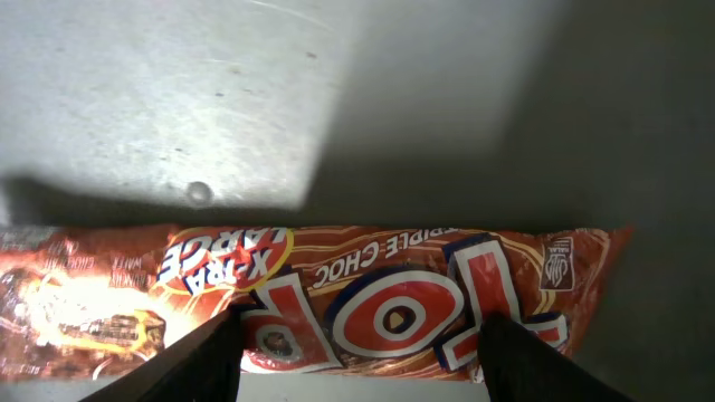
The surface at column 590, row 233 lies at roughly 90 mm from the camera.
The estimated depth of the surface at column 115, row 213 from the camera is 100 mm.
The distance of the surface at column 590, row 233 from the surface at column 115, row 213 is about 126 mm.
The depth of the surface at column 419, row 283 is 84 mm.
